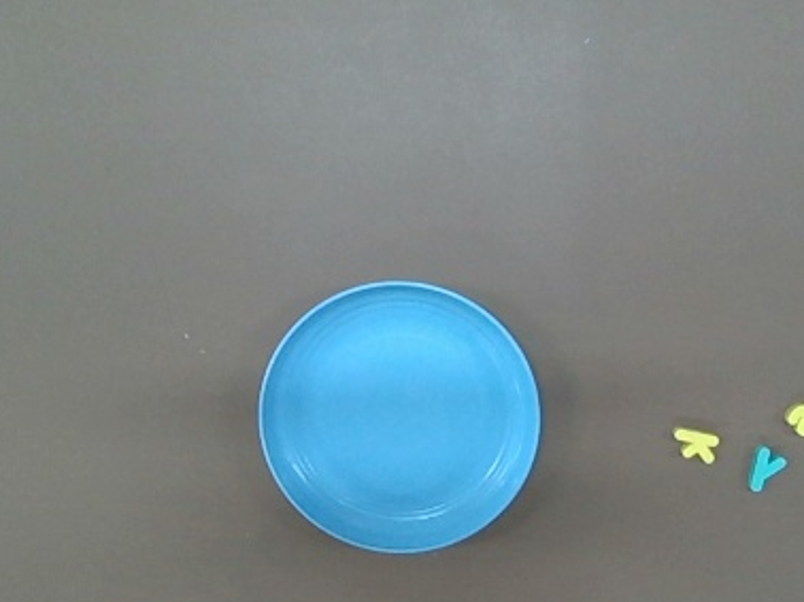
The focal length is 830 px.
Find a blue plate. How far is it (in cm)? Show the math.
Position in the image: (398, 392)
Endpoints: (260, 417), (539, 417)
Span in pixels = 539 - 260 = 279 px
Actual span ~ 19.7 cm
Depth = focal length * actual span / span in pixels = 830 * 19.7 / 279 = 58.6 cm
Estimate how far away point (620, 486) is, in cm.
62.0
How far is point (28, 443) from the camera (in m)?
0.610
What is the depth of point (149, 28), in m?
0.551
